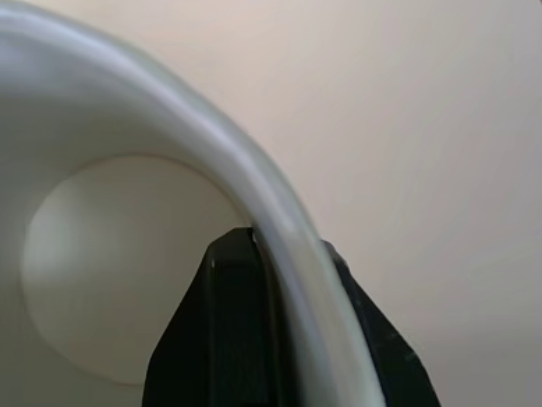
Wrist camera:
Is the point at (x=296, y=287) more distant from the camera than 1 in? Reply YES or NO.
YES
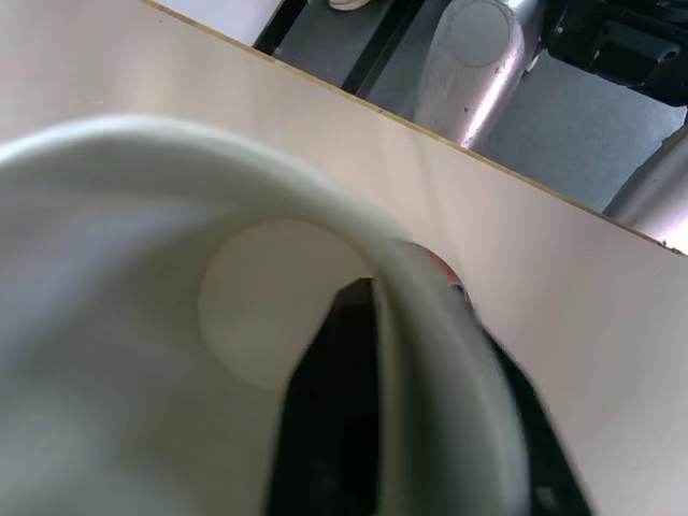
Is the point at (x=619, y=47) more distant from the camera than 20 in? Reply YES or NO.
NO
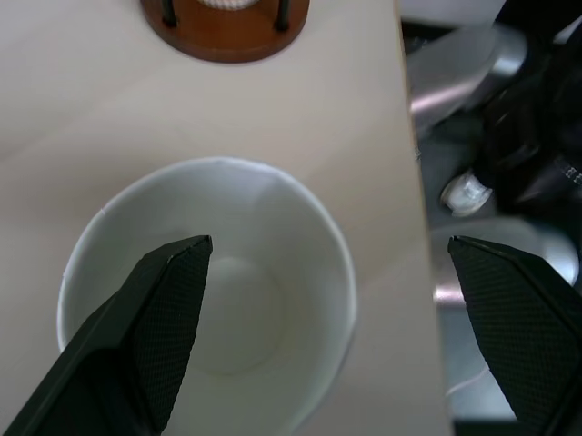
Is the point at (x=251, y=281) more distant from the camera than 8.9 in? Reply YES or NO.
NO
